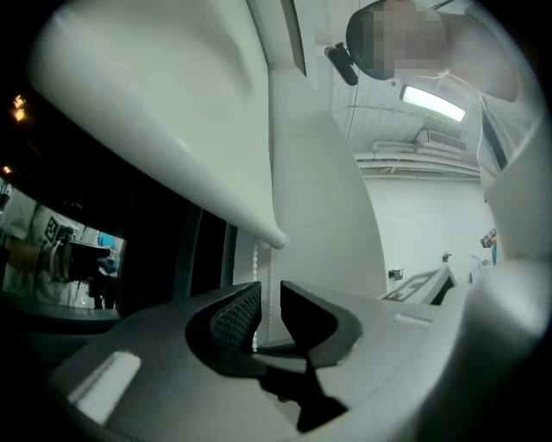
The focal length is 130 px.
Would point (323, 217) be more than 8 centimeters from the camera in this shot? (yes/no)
Yes.
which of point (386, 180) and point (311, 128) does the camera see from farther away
Point (386, 180).
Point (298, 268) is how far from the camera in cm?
17.5 centimeters.
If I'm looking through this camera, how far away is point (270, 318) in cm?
15.7 centimeters.
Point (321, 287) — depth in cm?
15.8 centimeters.
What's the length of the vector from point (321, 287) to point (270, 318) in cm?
8.4 centimeters.
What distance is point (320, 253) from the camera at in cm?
17.5 centimeters.
